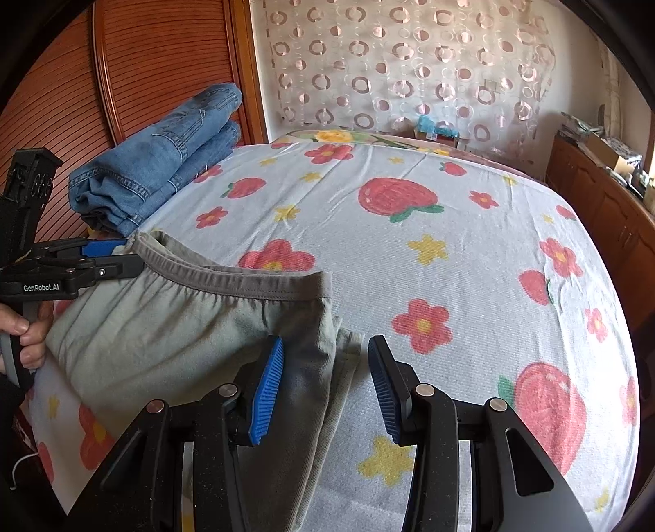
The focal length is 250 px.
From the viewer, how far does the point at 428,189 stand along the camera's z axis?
0.768 feet

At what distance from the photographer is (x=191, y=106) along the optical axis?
0.291 meters

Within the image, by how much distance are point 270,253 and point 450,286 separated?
4.97 inches

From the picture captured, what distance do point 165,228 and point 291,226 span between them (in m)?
0.143

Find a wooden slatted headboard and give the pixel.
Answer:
(123,61)

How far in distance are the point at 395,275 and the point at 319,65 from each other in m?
2.045

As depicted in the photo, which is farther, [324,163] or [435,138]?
[435,138]

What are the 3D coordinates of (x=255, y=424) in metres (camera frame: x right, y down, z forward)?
(-0.021, 0.043, 0.069)

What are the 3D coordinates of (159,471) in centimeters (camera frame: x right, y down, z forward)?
(-4.2, 4.8, 4.3)

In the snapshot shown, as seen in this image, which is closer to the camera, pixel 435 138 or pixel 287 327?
pixel 287 327

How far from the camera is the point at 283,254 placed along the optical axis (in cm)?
18.5

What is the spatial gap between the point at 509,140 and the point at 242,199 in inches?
76.10

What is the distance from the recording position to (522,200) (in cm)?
21.8

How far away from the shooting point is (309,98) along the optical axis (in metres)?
1.652

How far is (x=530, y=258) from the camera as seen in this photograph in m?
0.158

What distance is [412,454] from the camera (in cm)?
9.0

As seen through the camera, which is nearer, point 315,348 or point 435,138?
point 315,348

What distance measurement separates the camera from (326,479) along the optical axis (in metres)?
0.088
